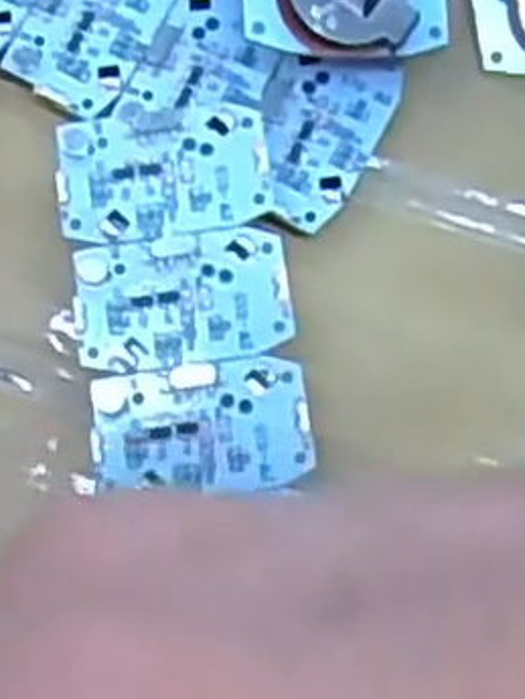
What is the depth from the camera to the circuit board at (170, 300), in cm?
18.0
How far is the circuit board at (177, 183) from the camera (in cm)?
18.4
